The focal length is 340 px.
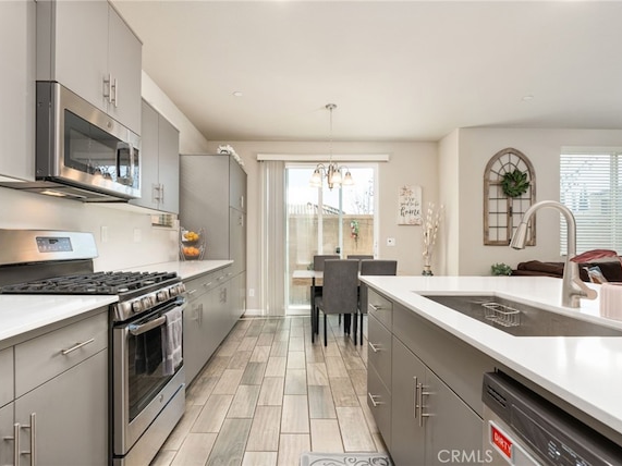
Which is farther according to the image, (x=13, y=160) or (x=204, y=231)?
(x=204, y=231)

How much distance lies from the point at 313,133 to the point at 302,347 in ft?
9.60

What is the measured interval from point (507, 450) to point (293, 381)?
2.23 m

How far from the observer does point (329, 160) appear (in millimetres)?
5167

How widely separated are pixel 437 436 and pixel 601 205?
551 cm

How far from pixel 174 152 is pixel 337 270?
200cm

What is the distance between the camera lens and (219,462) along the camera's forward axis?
5.72 ft

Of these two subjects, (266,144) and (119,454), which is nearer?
(119,454)

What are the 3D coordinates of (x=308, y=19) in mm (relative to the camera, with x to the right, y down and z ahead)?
(-18, -1479, 2325)

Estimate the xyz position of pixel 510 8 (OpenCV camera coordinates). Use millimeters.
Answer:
(1316, -1490, 2281)

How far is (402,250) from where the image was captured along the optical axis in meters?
5.30

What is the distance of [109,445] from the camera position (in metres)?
1.38

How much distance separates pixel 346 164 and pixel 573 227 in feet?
13.6

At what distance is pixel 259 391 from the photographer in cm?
257

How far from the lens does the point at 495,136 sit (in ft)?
15.6

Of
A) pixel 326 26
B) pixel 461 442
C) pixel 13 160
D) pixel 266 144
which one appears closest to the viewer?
pixel 461 442

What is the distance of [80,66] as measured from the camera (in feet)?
5.12

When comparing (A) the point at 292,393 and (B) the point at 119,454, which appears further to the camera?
(A) the point at 292,393

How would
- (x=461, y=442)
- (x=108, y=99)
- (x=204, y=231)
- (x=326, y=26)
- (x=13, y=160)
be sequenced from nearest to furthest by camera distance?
(x=461, y=442), (x=13, y=160), (x=108, y=99), (x=326, y=26), (x=204, y=231)

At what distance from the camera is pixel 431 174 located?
5.36m

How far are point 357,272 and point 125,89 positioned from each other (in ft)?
8.78

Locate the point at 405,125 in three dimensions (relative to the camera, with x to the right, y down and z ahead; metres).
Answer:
(1.27, -1.44, 4.57)

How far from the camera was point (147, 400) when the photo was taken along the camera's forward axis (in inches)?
64.3
